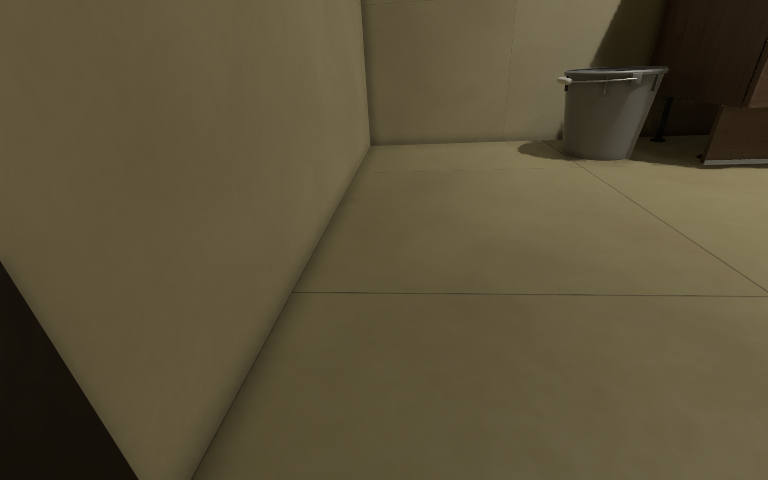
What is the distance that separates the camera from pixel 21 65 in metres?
0.17

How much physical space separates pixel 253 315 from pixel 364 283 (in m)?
0.18

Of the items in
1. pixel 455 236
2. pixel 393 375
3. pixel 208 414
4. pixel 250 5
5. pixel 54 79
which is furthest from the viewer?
pixel 455 236

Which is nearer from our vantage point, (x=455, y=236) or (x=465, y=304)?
(x=465, y=304)

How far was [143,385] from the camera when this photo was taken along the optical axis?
0.24 metres

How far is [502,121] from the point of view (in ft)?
4.22

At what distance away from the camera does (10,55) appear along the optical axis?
16.3 centimetres

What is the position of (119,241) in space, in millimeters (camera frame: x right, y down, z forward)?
(-165, 1, 221)

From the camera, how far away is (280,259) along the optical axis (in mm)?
477

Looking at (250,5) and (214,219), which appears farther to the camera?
(250,5)

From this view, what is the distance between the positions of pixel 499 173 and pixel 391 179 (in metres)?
0.30

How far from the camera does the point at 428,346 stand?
1.333 ft

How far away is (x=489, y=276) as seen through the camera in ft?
1.73

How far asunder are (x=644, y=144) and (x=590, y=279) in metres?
0.95

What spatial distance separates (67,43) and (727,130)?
4.211 ft

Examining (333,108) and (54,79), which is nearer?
(54,79)

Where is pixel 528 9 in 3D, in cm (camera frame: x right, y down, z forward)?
(46.1, -73.5, 112.6)

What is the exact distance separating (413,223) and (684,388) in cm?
46.9

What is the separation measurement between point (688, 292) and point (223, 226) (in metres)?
0.58

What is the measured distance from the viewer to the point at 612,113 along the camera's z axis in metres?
0.96

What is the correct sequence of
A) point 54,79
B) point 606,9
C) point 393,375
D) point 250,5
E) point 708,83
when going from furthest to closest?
point 606,9, point 708,83, point 250,5, point 393,375, point 54,79

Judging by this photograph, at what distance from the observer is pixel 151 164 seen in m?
0.25

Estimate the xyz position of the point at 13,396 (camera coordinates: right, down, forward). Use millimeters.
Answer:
(-158, 67, 151)
